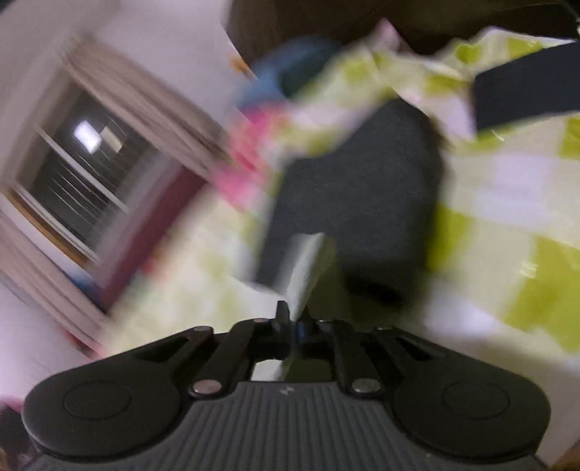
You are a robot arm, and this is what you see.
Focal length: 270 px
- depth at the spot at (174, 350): 7.5 centimetres
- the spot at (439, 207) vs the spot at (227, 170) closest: the spot at (439, 207)
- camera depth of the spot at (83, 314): 189.9 centimetres
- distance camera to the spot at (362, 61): 42.8 centimetres
